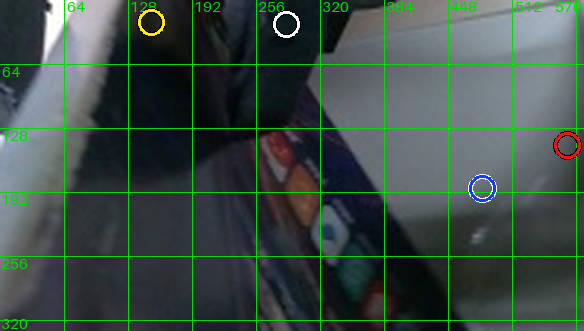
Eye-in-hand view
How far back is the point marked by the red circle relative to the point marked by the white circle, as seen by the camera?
9.1 cm

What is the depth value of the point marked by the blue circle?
18.1 cm

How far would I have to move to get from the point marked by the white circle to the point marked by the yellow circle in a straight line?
4.3 cm

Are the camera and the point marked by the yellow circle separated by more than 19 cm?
no

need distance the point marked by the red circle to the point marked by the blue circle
2.5 cm

